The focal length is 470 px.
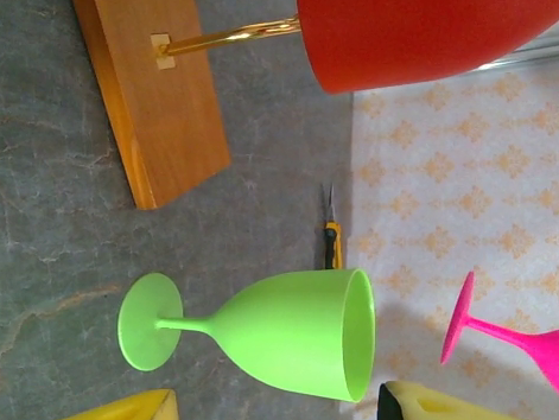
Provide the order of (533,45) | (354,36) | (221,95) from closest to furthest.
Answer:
(354,36) → (221,95) → (533,45)

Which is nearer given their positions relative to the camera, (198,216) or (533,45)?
(198,216)

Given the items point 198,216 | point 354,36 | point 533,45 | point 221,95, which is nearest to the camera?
point 354,36

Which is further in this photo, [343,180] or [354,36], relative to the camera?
[343,180]

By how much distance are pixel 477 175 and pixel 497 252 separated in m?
0.143

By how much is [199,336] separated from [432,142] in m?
0.638

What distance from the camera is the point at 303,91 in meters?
0.685

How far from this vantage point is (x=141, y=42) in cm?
33.6

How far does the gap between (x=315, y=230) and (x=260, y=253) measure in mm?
185

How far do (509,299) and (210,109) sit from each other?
1.997 feet

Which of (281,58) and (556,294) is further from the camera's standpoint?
(556,294)

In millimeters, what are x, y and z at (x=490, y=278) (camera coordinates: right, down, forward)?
(357, 116, 782)

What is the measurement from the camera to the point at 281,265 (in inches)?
23.16

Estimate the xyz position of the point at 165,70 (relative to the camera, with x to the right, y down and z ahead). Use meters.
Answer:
(-0.087, -0.106, 0.359)

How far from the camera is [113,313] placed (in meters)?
0.325

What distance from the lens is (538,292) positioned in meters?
0.748

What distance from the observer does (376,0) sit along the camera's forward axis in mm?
173

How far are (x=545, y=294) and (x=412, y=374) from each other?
252 millimetres

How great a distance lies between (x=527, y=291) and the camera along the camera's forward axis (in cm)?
75.5

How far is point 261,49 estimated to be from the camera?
1.852 feet

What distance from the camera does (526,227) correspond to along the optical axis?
0.782 meters

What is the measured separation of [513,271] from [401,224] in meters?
0.203

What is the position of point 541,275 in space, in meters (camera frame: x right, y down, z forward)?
(0.427, 0.107, 0.752)
